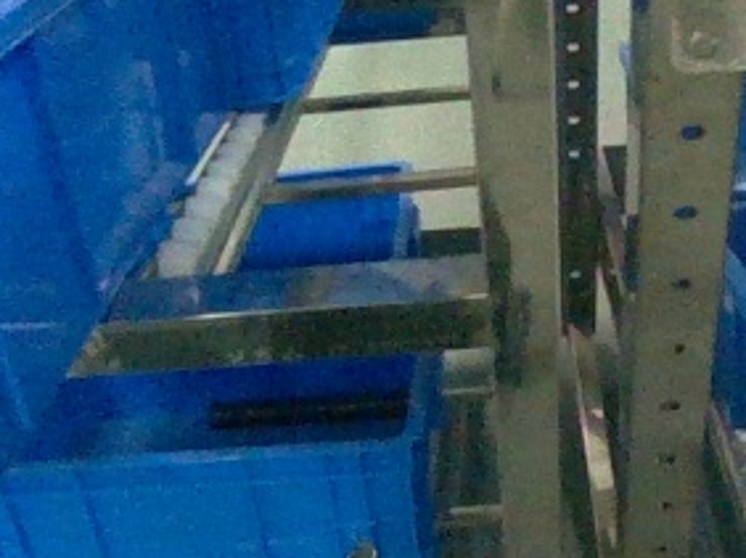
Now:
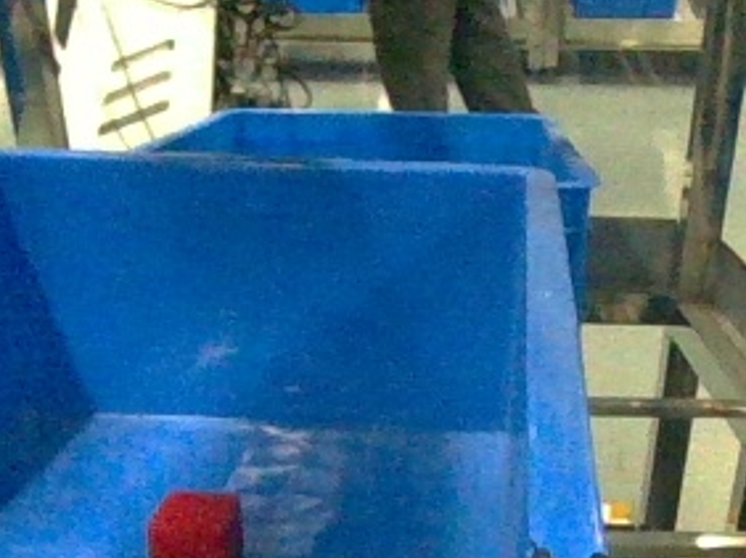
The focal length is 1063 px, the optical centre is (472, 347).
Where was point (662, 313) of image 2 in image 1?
[452, 23]
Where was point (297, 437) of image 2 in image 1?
hidden
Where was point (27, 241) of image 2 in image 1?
out of view
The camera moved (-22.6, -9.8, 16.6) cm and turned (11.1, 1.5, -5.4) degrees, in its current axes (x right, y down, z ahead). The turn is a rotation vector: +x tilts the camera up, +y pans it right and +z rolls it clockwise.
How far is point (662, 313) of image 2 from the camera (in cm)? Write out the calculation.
In image 1: (452, 23)
Lens distortion: small
With the camera's turn undone = (452, 23) rotated by (-11.1, -1.5, 5.4) degrees = (445, 236)
Parallax in x = 445 - 662 = -217 px
Pixels from centre = 445 - 472 = -27 px
Depth = (focal length × move right - pixels from centre × move ahead) / parallax = (1063 × (-22.6) - (-27) × 16.6) / (-217) = (-24023.8 - (-448.2)) / (-217) = -23575.6 / (-217) = 108.6 cm
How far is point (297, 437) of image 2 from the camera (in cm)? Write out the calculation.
In image 1: hidden, so can't triangulate
Depth by eye ≈ 65.7 cm
